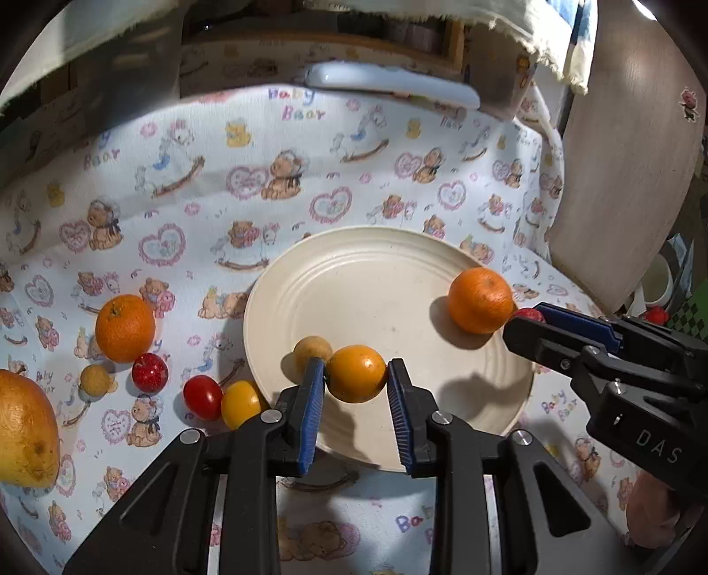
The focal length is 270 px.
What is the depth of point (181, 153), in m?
0.123
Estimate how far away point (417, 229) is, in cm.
26.4
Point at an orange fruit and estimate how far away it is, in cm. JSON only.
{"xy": [356, 374], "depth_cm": 11.3}
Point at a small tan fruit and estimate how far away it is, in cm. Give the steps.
Pixel: (310, 350)
Opposite edges: (294, 361), (328, 342)
Size in pixels = √((328 - 294)² + (361 - 342)²) = 39 px
Actual size ≈ 2.2 cm
Depth = focal length · actual size / size in pixels = 270 · 2.2 / 39 = 15.2 cm
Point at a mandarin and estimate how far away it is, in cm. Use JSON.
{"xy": [480, 300], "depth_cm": 16.9}
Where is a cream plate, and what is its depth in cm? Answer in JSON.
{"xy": [390, 252], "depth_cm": 23.4}
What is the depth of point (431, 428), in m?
0.075
